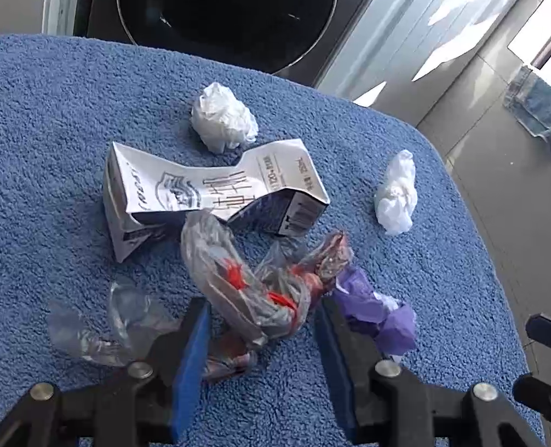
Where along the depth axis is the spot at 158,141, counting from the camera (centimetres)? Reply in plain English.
Roughly 22.1 cm.
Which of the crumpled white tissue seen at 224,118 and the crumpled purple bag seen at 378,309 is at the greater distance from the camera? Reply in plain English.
The crumpled white tissue, it's more distant.
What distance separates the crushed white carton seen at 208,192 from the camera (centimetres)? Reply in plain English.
Estimated at 17.9 cm.
